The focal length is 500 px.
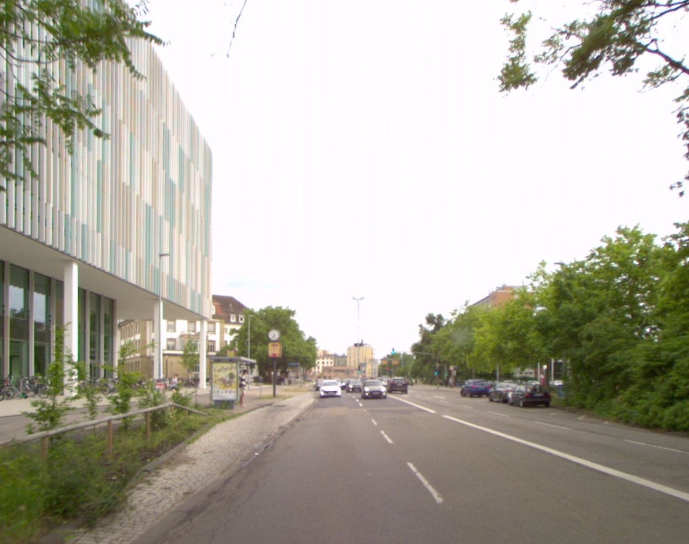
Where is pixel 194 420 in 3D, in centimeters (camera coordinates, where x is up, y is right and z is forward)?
(-510, -517, 1652)

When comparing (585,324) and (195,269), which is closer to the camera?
(585,324)

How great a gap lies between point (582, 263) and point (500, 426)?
23054 millimetres

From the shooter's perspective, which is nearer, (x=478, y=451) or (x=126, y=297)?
(x=478, y=451)

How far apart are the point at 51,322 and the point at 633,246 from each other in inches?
1577

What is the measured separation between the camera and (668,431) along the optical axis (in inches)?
600

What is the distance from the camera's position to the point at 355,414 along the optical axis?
74.7 feet

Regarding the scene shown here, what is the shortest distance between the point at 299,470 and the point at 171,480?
2.24 m

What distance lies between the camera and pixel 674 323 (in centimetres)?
2292

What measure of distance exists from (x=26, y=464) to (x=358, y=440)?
9056 mm

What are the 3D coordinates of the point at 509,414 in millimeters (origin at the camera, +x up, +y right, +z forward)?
(-6984, 8132, 23882)

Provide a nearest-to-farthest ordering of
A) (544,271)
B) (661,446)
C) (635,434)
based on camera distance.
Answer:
(661,446) < (635,434) < (544,271)

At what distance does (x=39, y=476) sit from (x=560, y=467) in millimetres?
8194

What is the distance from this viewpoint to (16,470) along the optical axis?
5155mm

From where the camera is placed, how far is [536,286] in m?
47.8

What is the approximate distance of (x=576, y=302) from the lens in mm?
26550

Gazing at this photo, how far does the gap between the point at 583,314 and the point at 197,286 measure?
1518 inches

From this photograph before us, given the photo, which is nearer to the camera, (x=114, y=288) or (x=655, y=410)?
(x=655, y=410)

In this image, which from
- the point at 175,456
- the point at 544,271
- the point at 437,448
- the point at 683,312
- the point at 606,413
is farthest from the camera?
the point at 544,271

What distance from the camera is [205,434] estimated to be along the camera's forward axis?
13.9 meters

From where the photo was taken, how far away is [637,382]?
19.2 m

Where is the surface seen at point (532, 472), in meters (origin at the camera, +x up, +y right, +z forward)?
(-3.38, 3.20, 8.05)

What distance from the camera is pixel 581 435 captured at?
47.3ft
